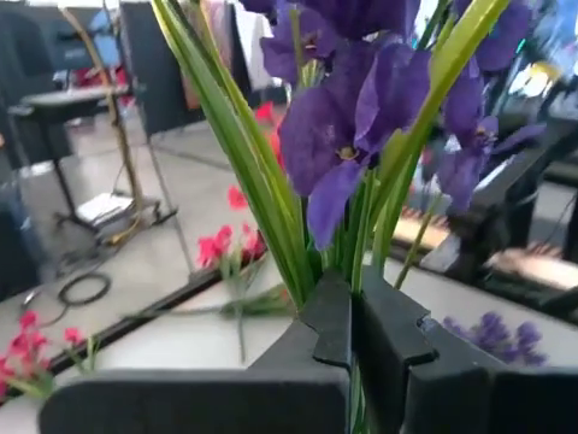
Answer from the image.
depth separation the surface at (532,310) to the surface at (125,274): 1.89 metres
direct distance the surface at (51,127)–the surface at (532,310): 3.01 metres
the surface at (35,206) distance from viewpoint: 3.23 metres
